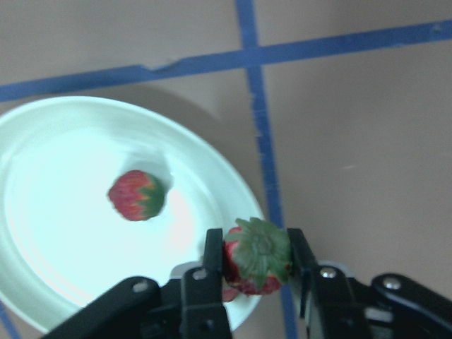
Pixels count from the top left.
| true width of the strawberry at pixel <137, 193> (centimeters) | 3 |
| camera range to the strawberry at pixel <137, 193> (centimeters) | 19 |
